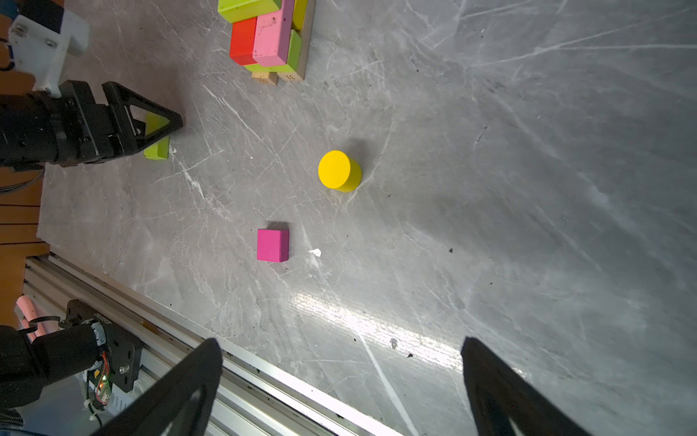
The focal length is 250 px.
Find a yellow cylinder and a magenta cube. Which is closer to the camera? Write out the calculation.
Yellow cylinder: at (339, 170), depth ≈ 20.2 cm
Magenta cube: at (272, 239), depth ≈ 24.6 cm
Comparison: 20.2 < 24.6
Closer: yellow cylinder
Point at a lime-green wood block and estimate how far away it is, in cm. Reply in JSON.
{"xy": [296, 43], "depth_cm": 23.3}
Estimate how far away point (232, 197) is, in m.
0.289
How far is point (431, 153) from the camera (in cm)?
20.4
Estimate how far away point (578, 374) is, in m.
0.163
